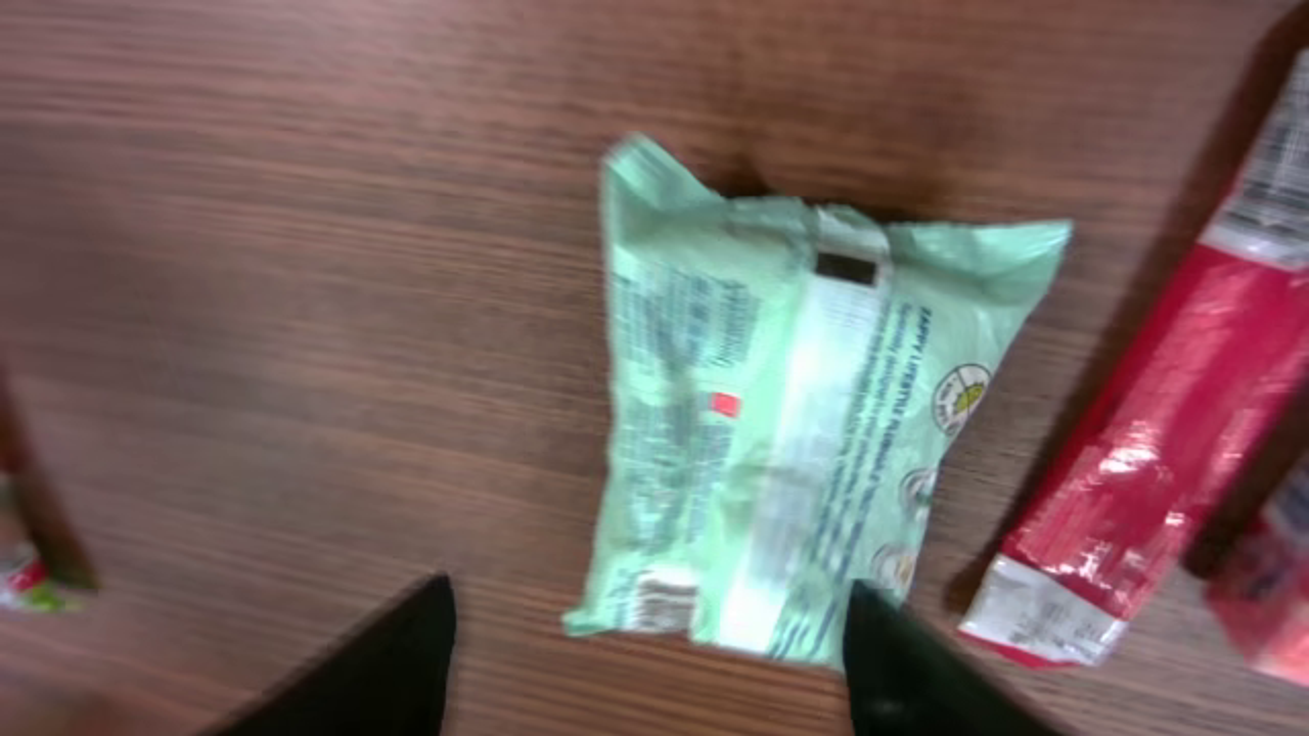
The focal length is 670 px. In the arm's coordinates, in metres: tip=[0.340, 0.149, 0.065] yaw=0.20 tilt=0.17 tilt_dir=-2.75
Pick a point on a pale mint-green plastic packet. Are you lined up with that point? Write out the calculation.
Pale mint-green plastic packet: pixel (815, 326)
Spot straight below the gripper: (685, 443)
Gap right in the image ≈ 0.023 m
Gap up in the image ≈ 0.029 m
Image right, in the arm's axes = (cos(yaw), sin(yaw)) = (cos(0.20), sin(0.20)) = (0.980, 0.199)
Image up, in the arm's axes = (-sin(yaw), cos(yaw)) = (-0.199, 0.980)
Move = gap right × image right + gap up × image up = 0.023 × (0.980, 0.199) + 0.029 × (-0.199, 0.980) = (0.017, 0.033) m
Goal = tip + move = (0.340, 0.149) + (0.017, 0.033) = (0.357, 0.182) m
Length of the move = √(0.017² + 0.033²) = 0.037 m
Lined up (within 0.02 m)? 0.037 ≥ 0.02, so no
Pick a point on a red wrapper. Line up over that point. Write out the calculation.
Red wrapper: pixel (1183, 411)
Spot straight below the gripper: (685, 443)
Gap right in the image ≈ 0.099 m
Gap up in the image ≈ 0.006 m
Image right, in the arm's axes = (cos(yaw), sin(yaw)) = (cos(0.20), sin(0.20)) = (0.980, 0.199)
Image up, in the arm's axes = (-sin(yaw), cos(yaw)) = (-0.199, 0.980)
Move = gap right × image right + gap up × image up = 0.099 × (0.980, 0.199) + 0.006 × (-0.199, 0.980) = (0.096, 0.026) m
Goal = tip + move = (0.340, 0.149) + (0.096, 0.026) = (0.436, 0.175) m
Length of the move = √(0.096² + 0.026²) = 0.099 m
Lined up before moving (within 0.02 m)? 0.099 ≥ 0.02, so no
